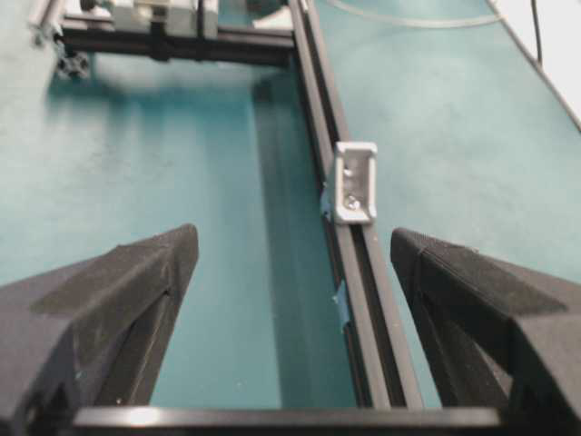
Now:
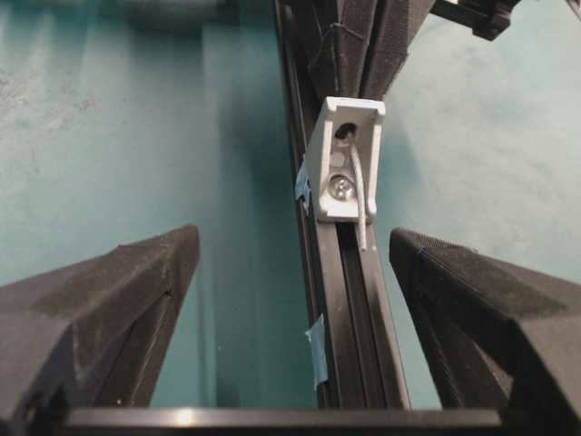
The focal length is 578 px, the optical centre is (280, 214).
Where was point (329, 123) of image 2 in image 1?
[340, 160]
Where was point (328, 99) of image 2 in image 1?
[337, 143]
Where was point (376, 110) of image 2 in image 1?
[370, 149]
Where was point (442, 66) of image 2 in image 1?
[427, 120]
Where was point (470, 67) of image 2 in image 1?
[449, 119]
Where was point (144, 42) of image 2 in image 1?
[204, 118]
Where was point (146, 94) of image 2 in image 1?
[209, 154]
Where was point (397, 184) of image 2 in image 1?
[396, 206]
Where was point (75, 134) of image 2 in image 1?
[164, 185]
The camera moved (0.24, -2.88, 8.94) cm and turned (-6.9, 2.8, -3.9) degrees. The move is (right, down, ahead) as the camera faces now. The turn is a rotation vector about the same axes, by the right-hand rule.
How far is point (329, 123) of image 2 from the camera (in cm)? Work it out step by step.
Match in image 1: (340, 160)
Lens distortion: small
Without the rotation = (340, 160) rotated by (6.9, -2.8, 3.9) degrees = (318, 92)
Shift in y = 92 - 123 = -31 px
Pixels from centre = 92 - 214 = -122 px
Depth = (focal length × move down - pixels from centre × move ahead) / shift = (578 × (-2.88) - (-122) × 8.94) / (-31) = (-1664.64 - (-1090.68)) / (-31) = -573.96 / (-31) = 18.5 cm
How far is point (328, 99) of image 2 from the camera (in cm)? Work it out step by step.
Match in image 1: (337, 143)
Lens distortion: small
Without the rotation = (337, 143) rotated by (6.9, -2.8, 3.9) degrees = (317, 75)
Shift in y = 75 - 99 = -24 px
Pixels from centre = 75 - 214 = -139 px
Depth = (focal length × move down - pixels from centre × move ahead) / shift = (578 × (-2.88) - (-139) × 8.94) / (-24) = (-1664.64 - (-1242.66)) / (-24) = -421.98 / (-24) = 17.6 cm
